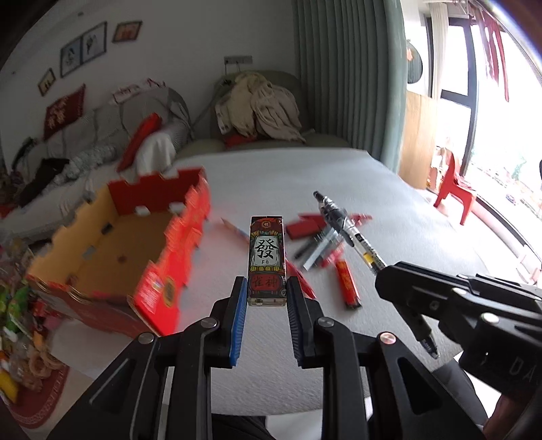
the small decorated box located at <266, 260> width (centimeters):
2
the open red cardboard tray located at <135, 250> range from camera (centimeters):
31
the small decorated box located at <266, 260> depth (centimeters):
13
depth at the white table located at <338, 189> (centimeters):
46
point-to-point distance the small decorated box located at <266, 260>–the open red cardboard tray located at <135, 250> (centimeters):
29
